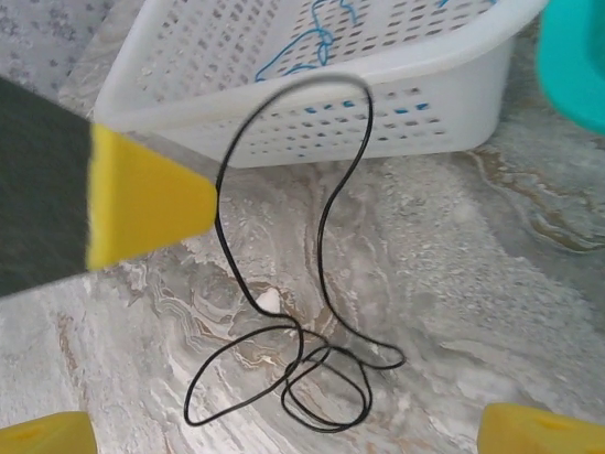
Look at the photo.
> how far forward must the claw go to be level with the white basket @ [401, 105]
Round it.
14 cm
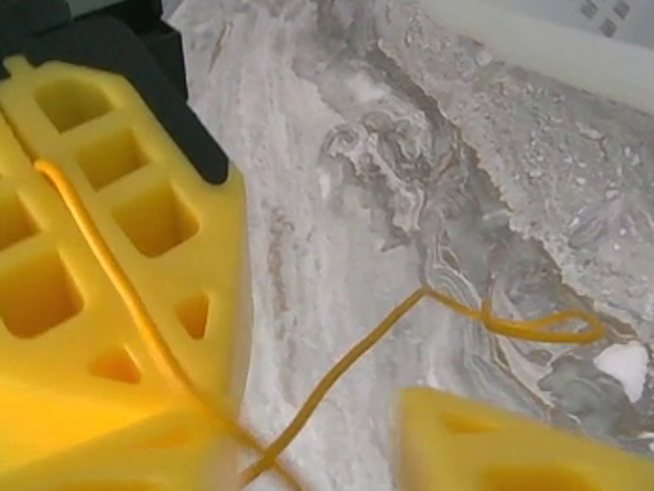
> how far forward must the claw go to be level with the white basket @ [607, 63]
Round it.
13 cm
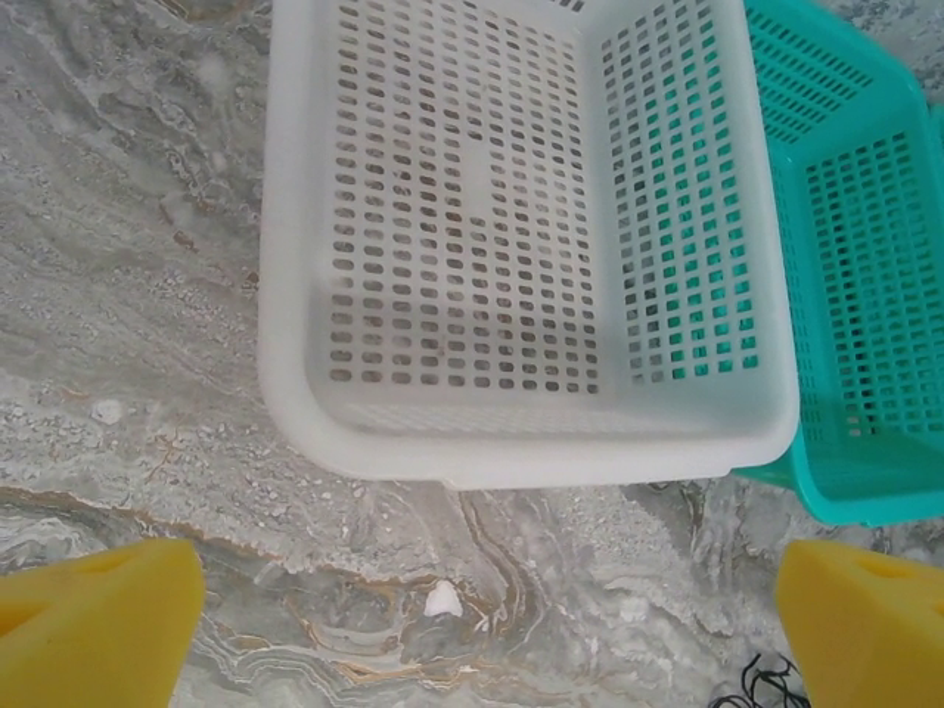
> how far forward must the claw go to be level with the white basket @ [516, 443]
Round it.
11 cm
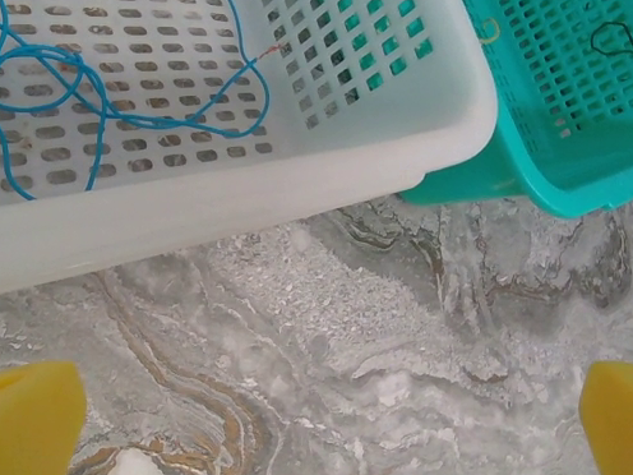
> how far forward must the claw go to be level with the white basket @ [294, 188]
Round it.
5 cm
